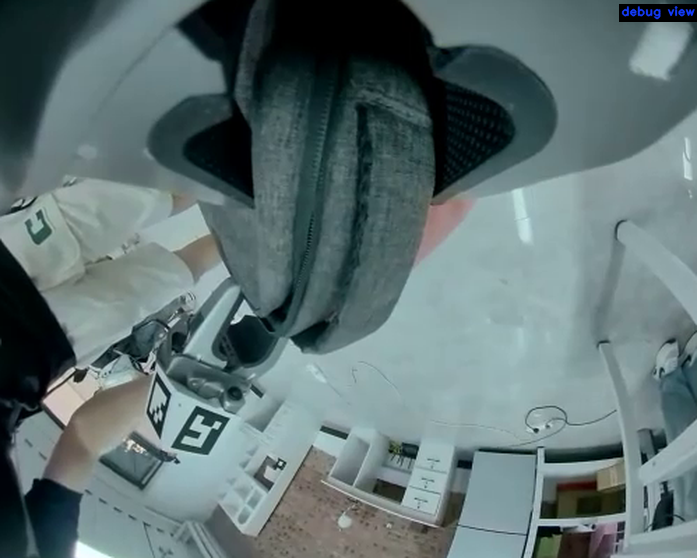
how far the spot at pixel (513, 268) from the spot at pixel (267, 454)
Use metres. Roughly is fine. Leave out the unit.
3.7
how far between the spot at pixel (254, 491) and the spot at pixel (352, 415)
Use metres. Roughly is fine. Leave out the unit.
1.9
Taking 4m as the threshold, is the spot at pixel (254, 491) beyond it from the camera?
no
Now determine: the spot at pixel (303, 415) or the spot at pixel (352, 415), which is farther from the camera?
spot at pixel (303, 415)
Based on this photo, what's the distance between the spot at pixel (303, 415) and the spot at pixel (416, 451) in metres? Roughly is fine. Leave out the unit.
1.6
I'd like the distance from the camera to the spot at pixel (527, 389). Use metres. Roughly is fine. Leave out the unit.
0.8
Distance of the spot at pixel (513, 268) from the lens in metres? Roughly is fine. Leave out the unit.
0.6
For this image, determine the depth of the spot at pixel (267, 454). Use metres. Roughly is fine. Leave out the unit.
2.4
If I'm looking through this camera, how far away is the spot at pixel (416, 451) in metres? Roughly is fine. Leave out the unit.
1.8
